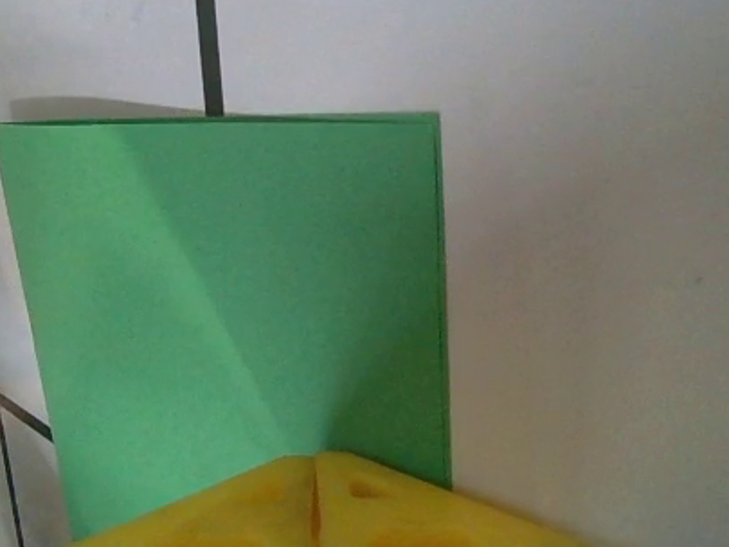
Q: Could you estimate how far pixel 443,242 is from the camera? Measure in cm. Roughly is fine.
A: 7 cm
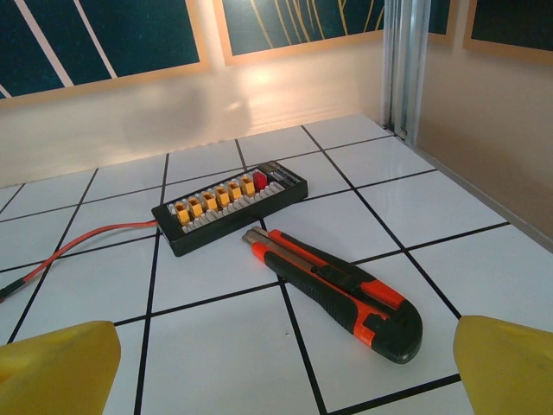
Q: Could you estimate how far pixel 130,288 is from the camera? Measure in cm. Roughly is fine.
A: 27 cm
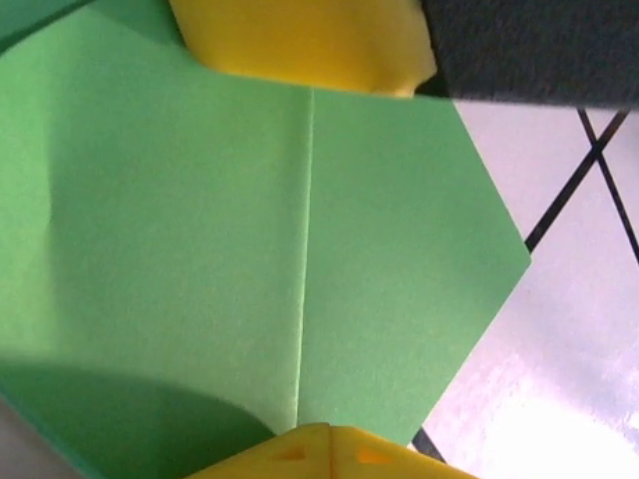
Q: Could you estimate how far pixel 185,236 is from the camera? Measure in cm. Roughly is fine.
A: 8 cm
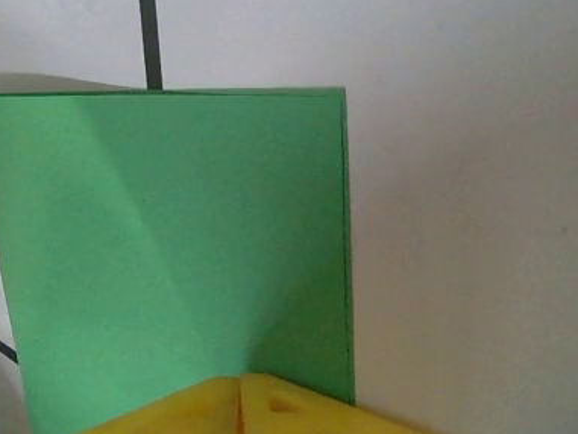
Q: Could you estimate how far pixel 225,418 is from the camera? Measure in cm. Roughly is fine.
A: 8 cm
